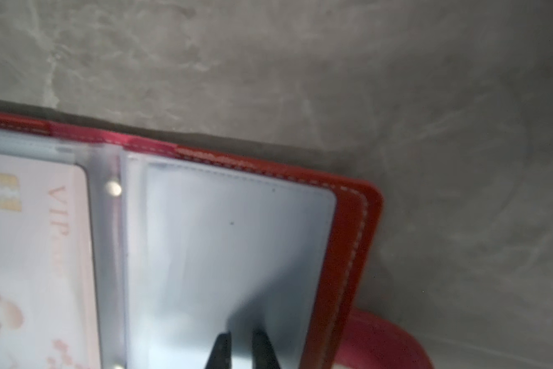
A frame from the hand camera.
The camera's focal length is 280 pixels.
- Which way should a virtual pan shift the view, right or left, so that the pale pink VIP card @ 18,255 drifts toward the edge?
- right
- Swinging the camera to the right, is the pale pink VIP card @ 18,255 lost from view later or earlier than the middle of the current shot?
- earlier
